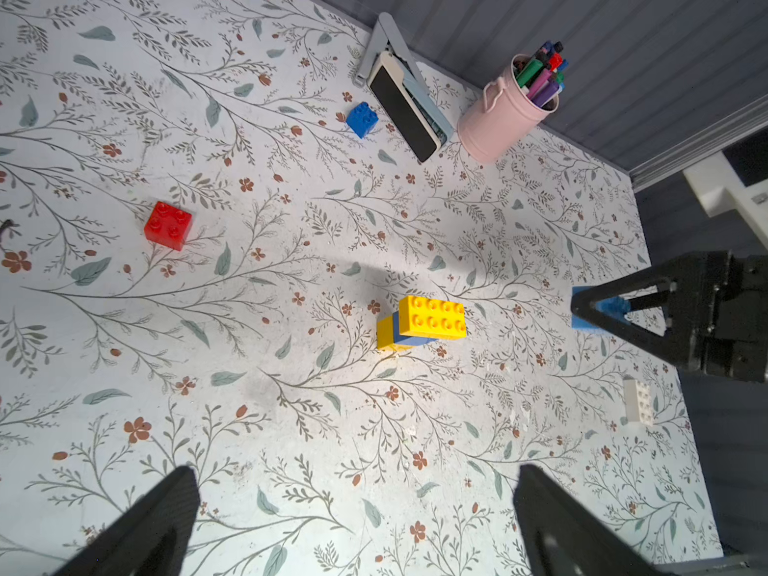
Taking the top-left corner as the origin, which would have the minimum y pixel coordinate, the blue toy block seen at column 362, row 117 or the yellow brick seen at column 431, row 317? the blue toy block
If the gripper always grabs whichever remaining object is closest to the camera, would it grab the yellow brick seen at column 431, row 317 earlier than the blue toy block seen at column 362, row 117? yes
If the camera may only move in a straight line, which of the yellow brick seen at column 431, row 317 or the blue toy block seen at column 362, row 117 is the shorter trip to bump? the yellow brick
In top-left-origin pixel coordinates, is the y of the yellow brick seen at column 431, row 317 minus the y of the blue toy block seen at column 362, row 117 negative or positive? positive
